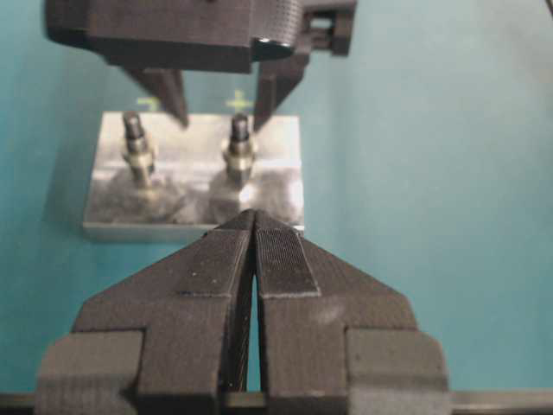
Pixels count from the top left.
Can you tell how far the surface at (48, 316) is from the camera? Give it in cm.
34.1 cm
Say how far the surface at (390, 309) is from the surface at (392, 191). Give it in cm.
32.8 cm
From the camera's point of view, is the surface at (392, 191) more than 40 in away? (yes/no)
no
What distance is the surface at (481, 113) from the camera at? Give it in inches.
17.5 in
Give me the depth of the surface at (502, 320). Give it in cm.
34.9 cm
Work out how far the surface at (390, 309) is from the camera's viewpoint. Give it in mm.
82 mm
